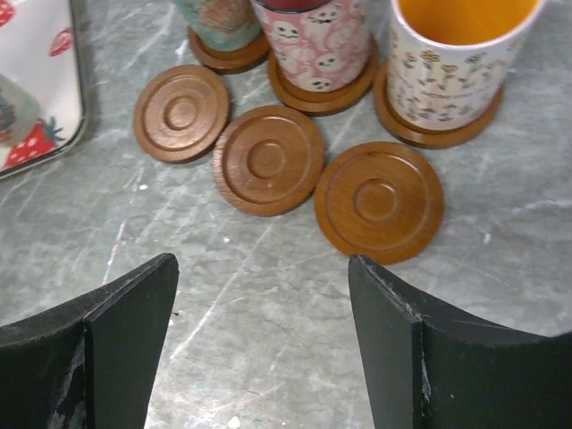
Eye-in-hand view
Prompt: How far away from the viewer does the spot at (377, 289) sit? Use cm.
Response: It's 10.7 cm away.

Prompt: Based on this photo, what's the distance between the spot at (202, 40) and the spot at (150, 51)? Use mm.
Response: I'd say 80 mm.

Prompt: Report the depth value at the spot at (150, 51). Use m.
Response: About 0.442 m.

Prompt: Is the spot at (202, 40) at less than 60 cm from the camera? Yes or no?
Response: Yes.

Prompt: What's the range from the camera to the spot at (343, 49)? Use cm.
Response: It's roughly 31.0 cm from the lens.

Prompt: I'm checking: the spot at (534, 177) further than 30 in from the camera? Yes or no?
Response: No.

